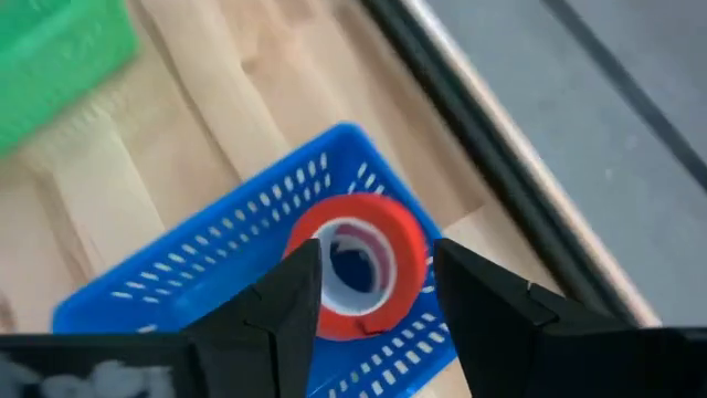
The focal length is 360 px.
<question>Turning the photo upside down by spinning it 180 degrees, on which side would the blue bin seen at (190,271) appear, right or left?
A) right B) left</question>
<answer>A) right</answer>
<question>After spinning the image half a turn, is the blue bin seen at (190,271) on the left-hand side?
A) yes B) no</question>
<answer>B) no</answer>
